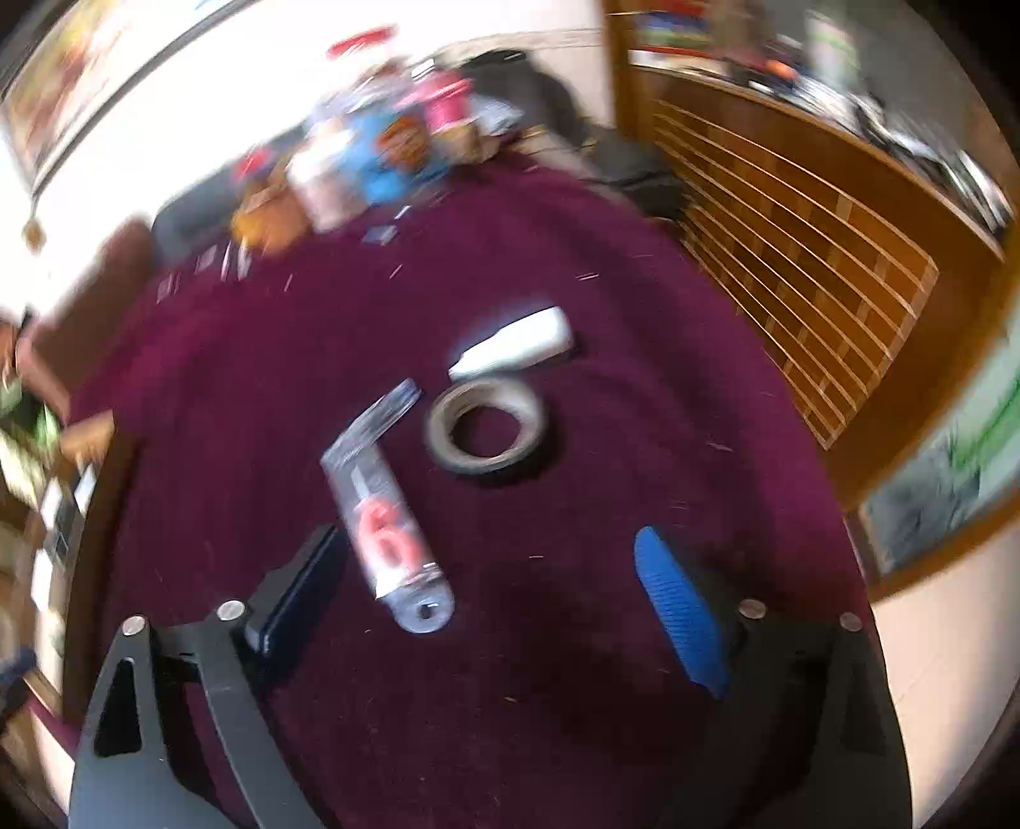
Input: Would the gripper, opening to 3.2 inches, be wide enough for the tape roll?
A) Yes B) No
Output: A) Yes
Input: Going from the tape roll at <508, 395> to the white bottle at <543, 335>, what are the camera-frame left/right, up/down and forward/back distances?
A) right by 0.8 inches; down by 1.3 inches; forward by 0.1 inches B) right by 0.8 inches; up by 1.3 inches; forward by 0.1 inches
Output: B) right by 0.8 inches; up by 1.3 inches; forward by 0.1 inches
